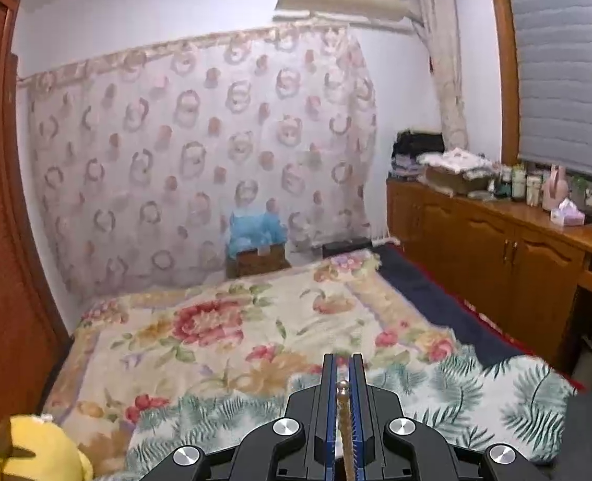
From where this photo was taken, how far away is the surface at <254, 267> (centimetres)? Roughly 186.7 centimetres from the viewpoint.
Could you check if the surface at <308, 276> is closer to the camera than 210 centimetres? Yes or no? yes
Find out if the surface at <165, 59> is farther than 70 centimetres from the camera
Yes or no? yes
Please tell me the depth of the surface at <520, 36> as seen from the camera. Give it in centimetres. The camera is 128.9 centimetres from the surface at <520, 36>.
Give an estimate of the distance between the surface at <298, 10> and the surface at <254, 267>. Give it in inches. Straight line: 66.8 inches.
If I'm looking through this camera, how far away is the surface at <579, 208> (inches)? I'd say 43.5 inches.
